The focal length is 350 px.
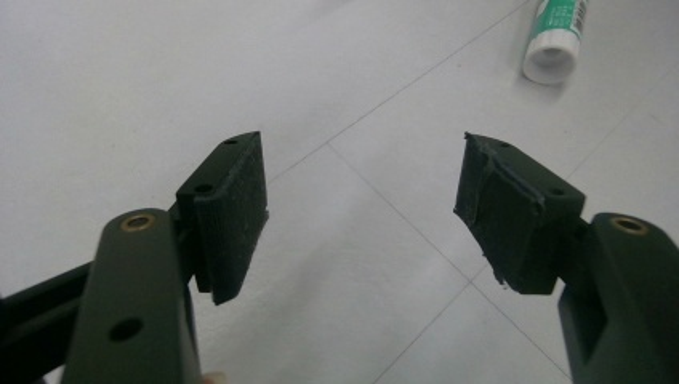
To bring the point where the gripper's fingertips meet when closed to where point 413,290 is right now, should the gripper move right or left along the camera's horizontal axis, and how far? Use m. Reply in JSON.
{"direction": "right", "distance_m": 0.026}

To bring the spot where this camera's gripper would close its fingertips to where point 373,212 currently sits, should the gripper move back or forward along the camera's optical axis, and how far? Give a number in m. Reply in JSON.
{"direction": "forward", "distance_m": 0.051}

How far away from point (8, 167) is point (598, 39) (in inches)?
13.08

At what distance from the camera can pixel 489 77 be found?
19.8 centimetres

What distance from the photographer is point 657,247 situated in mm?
67

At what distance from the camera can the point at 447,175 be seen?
0.553 ft

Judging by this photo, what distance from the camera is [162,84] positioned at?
19.2cm

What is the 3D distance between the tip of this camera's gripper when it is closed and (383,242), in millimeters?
54

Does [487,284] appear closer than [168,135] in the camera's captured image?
Yes

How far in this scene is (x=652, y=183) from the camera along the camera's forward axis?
0.17 metres

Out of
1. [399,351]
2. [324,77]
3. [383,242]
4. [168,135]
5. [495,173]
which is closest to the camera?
[495,173]

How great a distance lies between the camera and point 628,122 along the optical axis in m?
0.18

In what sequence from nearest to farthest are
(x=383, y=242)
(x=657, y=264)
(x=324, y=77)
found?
1. (x=657, y=264)
2. (x=383, y=242)
3. (x=324, y=77)

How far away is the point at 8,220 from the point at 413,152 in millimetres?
188

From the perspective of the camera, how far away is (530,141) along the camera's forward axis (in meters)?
0.18

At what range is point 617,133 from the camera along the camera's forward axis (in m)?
0.18

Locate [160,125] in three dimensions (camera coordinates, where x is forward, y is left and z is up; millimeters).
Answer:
(179, 93, 35)

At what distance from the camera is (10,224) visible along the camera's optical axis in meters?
0.15

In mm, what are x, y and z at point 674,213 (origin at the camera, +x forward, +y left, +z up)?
(160, -155, -10)

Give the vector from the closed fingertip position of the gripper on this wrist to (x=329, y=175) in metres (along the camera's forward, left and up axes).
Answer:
(0.060, 0.010, 0.004)

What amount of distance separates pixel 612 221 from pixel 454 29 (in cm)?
18.0

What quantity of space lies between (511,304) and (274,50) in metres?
0.18

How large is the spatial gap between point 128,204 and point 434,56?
0.18 meters

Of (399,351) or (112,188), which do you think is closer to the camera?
(399,351)

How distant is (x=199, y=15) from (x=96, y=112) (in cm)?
8.9

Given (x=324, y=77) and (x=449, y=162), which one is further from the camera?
(x=324, y=77)

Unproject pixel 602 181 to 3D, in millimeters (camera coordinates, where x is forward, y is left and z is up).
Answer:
(167, -128, 5)
